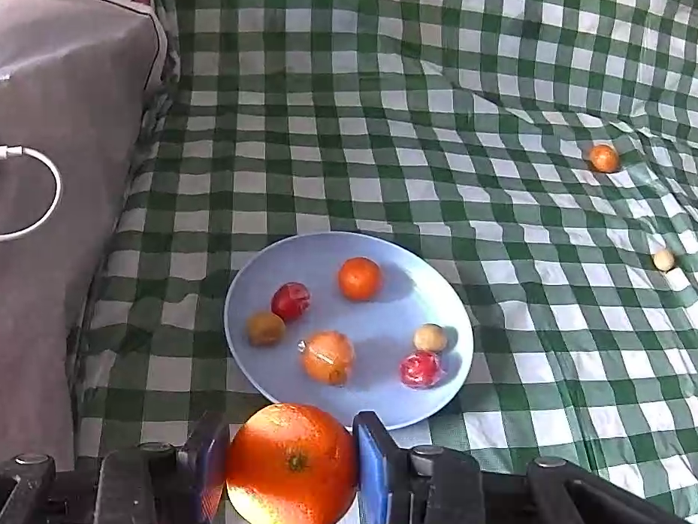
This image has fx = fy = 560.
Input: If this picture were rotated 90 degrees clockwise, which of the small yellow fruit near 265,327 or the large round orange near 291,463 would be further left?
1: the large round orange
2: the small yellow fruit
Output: 1
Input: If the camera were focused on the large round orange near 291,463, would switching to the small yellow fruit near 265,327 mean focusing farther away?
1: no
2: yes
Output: 2
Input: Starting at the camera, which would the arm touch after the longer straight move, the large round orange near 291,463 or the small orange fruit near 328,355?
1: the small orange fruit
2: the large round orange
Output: 1
